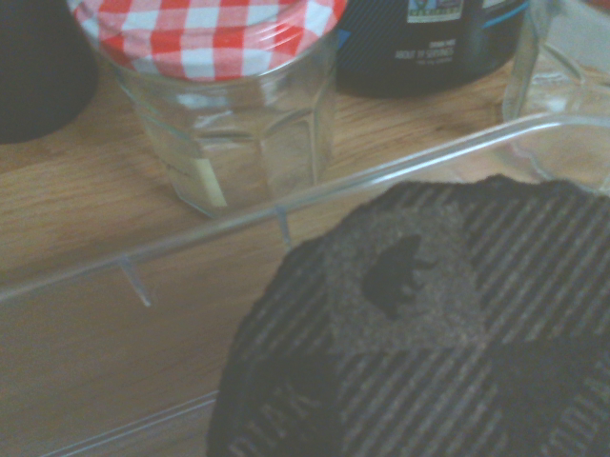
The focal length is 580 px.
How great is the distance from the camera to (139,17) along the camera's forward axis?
184 millimetres

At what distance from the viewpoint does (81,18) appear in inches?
7.44

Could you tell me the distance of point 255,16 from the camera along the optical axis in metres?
0.185

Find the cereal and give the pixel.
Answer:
(411, 333)

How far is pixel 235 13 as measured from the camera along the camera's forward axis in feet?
0.607

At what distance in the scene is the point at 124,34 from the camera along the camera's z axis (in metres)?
0.184

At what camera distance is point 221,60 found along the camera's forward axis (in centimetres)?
18.3

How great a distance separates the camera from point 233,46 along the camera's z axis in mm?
182

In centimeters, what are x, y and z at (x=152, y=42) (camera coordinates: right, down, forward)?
(-4.8, -5.7, 18.2)

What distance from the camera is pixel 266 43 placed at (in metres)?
0.184
